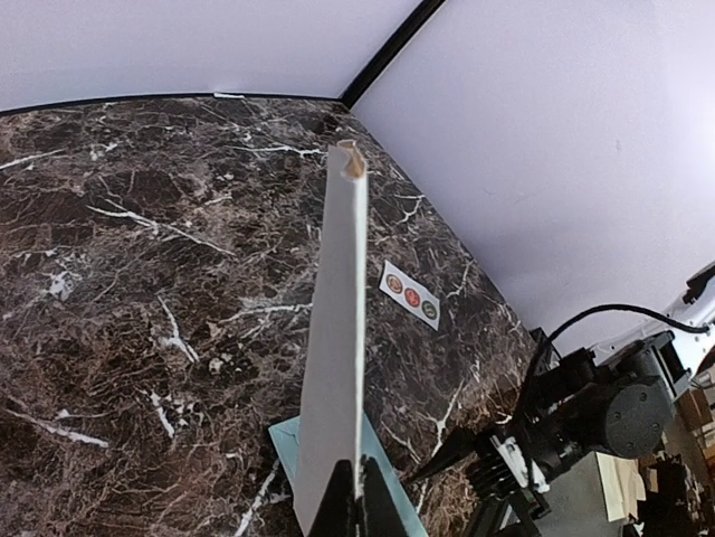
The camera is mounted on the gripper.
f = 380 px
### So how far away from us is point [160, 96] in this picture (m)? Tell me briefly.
Point [160, 96] is at a depth of 0.479 meters.

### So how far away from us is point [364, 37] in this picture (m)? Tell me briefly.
Point [364, 37] is at a depth of 0.719 meters.

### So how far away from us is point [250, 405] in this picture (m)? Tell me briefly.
Point [250, 405] is at a depth of 0.324 meters.

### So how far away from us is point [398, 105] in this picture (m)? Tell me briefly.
Point [398, 105] is at a depth of 0.858 meters.

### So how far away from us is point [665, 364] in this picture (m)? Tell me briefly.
Point [665, 364] is at a depth of 0.277 meters.

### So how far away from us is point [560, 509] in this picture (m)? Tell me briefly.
Point [560, 509] is at a depth of 0.494 meters.

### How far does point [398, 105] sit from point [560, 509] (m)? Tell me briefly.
A straight line from point [560, 509] to point [398, 105] would be 0.910 meters long.

